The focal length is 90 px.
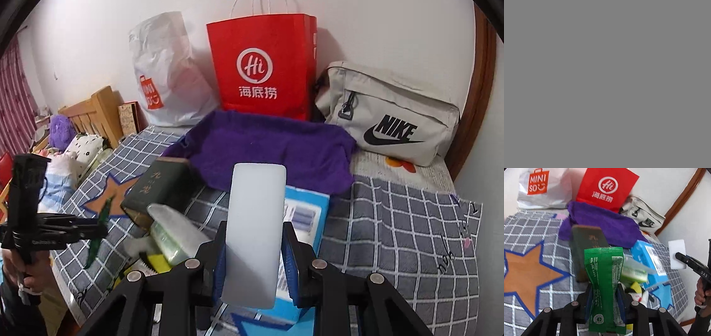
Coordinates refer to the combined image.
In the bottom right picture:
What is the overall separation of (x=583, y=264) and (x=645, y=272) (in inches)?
5.62

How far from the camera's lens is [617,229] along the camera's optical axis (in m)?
0.40

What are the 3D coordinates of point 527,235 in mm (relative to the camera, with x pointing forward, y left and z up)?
(187, 224, 56)

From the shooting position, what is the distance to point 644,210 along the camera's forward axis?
0.46m

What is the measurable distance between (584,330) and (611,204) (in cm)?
48.3

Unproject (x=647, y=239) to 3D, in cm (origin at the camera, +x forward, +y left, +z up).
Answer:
(51.9, -24.1, 8.2)

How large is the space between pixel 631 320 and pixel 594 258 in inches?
2.96

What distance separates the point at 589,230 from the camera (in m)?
0.21

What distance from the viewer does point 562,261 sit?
19.1 centimetres

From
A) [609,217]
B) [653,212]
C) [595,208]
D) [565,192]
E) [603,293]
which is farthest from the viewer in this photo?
[653,212]

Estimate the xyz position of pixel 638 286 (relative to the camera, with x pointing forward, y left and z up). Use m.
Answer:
(0.192, -0.070, -0.076)

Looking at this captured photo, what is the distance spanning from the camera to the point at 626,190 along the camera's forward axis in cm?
36.5

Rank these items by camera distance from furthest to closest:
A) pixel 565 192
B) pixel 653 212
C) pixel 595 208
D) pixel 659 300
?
1. pixel 653 212
2. pixel 595 208
3. pixel 565 192
4. pixel 659 300

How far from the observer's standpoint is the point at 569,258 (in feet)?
0.68

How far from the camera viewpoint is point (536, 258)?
164 millimetres

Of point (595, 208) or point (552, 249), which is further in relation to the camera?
point (595, 208)

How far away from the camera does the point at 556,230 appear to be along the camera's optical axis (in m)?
0.24

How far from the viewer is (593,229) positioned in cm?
22.2

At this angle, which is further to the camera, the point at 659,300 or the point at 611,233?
the point at 611,233

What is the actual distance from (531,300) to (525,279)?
4.4 cm

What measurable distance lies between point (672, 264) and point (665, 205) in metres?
0.66

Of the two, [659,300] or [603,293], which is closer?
[603,293]

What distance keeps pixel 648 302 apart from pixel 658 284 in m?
0.07
